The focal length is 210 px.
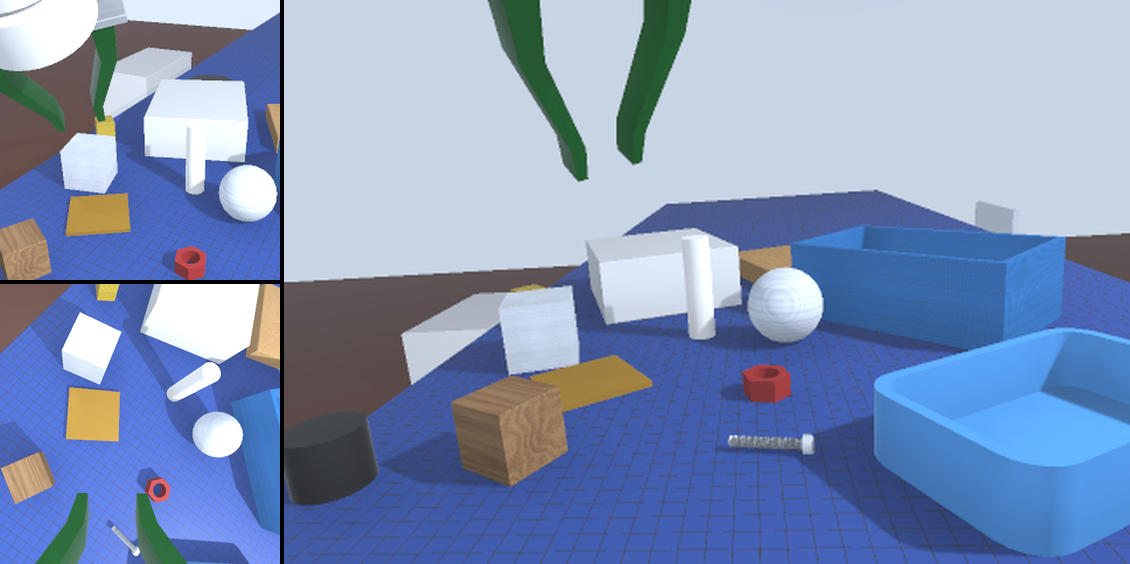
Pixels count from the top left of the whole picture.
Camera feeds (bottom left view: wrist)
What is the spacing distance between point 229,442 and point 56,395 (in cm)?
21.0

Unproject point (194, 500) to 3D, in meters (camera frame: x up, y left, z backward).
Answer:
(-0.100, -0.069, -0.285)

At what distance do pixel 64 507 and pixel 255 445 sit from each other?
256 millimetres

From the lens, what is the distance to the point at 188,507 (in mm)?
281

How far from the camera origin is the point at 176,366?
306mm

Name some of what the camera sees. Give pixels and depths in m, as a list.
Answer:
- cylinder (195, 381): 0.233 m
- tile (92, 415): 0.254 m
- nut (163, 492): 0.266 m
- block (28, 476): 0.193 m
- ball (217, 434): 0.249 m
- bolt (126, 541): 0.243 m

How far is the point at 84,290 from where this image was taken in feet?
0.913

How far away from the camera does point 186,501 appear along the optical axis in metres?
0.281

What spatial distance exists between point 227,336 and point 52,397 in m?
0.227

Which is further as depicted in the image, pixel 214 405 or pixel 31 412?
pixel 214 405

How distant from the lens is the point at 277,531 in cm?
28.9

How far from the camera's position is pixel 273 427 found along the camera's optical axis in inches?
10.68

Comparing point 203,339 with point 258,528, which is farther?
point 258,528

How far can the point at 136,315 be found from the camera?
0.977ft

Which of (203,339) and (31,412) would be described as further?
(203,339)

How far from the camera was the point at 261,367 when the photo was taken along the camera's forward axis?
0.354 meters

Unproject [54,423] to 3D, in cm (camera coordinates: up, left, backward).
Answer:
(0.0, 10.4, -24.2)

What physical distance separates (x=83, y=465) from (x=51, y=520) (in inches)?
2.70
